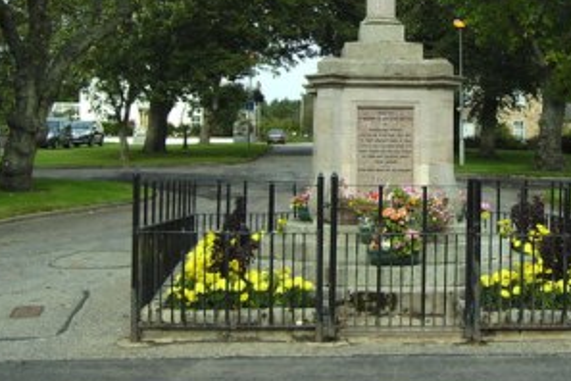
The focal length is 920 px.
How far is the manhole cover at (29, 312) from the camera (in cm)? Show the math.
Edges: (10, 312), (44, 310)
True span ≈ 36.5 cm
Span in the image = √((44 - 10)² + (312 - 310)²) = 34 px
Depth = focal length · true span / span in the image = 920 · 36.5 / 34 = 987.6 cm
